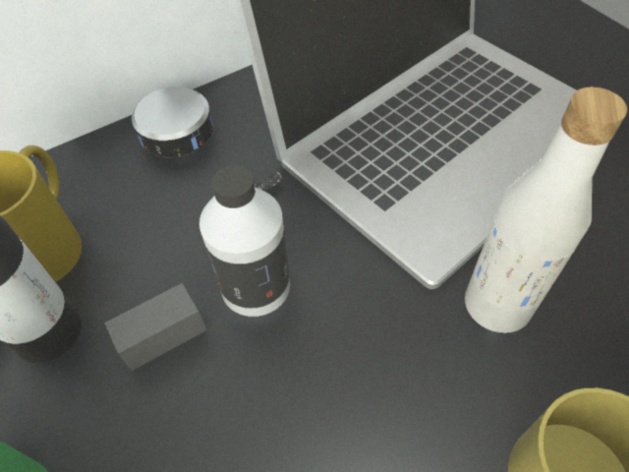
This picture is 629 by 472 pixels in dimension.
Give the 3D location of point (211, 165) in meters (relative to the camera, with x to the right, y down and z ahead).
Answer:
(-0.113, -0.077, 0.607)

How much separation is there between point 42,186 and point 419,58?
439 mm

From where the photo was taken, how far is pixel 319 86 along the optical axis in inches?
22.74

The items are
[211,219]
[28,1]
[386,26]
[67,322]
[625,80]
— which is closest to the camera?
[211,219]

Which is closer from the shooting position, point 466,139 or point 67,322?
point 67,322

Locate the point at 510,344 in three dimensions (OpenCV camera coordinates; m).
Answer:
(0.169, 0.093, 0.477)

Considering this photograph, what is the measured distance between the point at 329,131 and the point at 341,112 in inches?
0.99

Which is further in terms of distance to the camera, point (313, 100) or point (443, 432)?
point (313, 100)

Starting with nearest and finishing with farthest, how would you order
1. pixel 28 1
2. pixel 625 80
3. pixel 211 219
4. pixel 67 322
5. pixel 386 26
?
pixel 211 219
pixel 67 322
pixel 28 1
pixel 386 26
pixel 625 80

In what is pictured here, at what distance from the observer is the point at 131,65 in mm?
613

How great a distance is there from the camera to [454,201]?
55.4 cm

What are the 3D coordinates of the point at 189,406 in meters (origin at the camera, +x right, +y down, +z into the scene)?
(-0.102, 0.139, 0.453)

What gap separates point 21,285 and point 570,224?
38.7 centimetres

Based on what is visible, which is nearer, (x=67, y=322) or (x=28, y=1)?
(x=67, y=322)

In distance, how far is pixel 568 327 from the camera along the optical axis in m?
0.484

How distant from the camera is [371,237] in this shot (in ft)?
1.759

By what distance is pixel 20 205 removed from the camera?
448mm

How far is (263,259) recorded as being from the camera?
1.417 feet

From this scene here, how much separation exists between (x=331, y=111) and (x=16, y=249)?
0.346 metres

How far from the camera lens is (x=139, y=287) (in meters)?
0.520

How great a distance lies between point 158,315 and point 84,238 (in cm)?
15.2

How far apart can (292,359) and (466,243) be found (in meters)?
0.197

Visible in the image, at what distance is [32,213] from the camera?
0.464m
